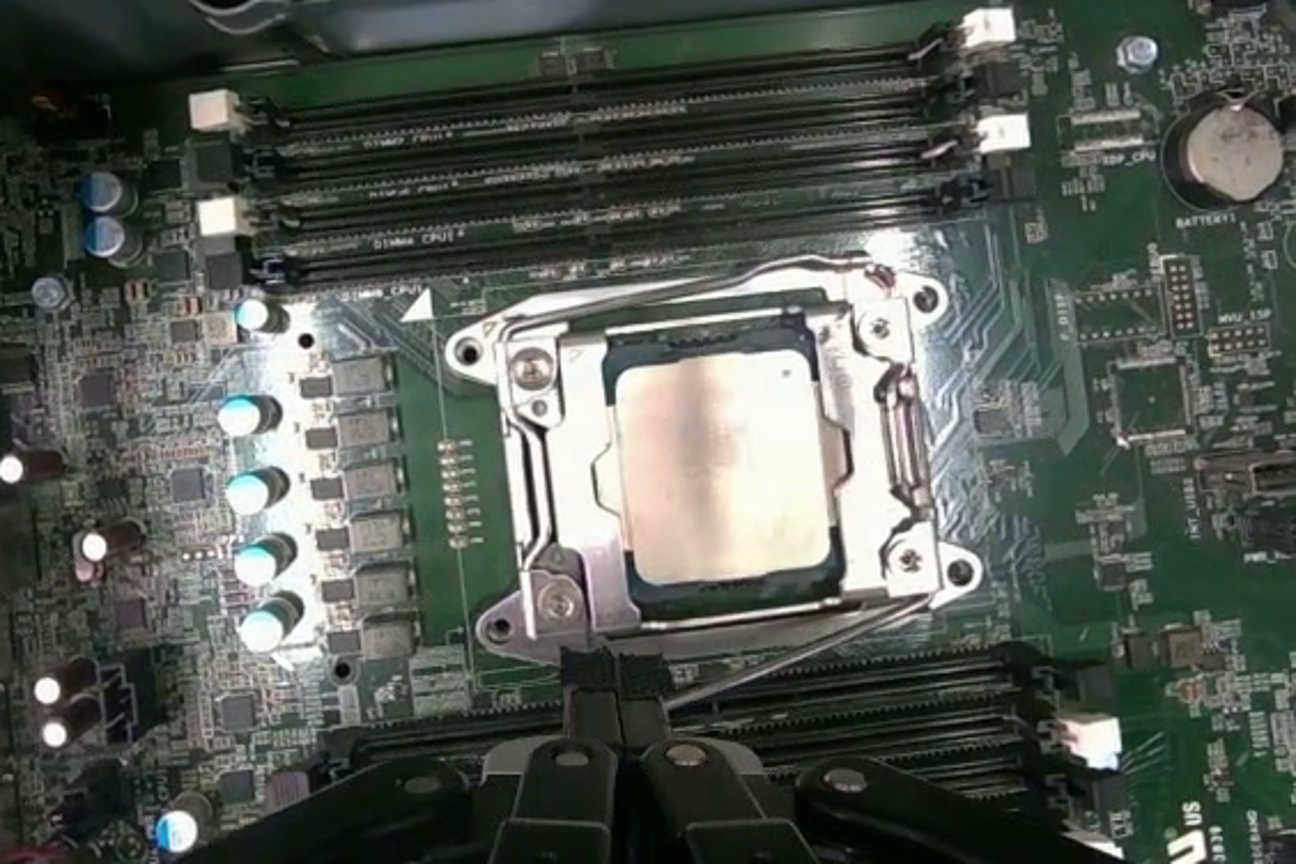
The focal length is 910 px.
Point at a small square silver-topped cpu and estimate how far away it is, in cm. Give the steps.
Pixel: (722, 458)
Edges: (709, 356), (735, 578)
Apparent span = √((735 - 709)² + (578 - 356)²) = 224 px
Real span ≈ 4.4 cm
Depth = focal length · real span / apparent span = 910 · 4.4 / 224 = 17.9 cm
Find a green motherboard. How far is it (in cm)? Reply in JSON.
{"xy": [1108, 373], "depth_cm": 19.0}
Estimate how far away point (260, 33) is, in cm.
17.7
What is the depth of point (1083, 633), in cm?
18.8
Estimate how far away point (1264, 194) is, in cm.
18.8
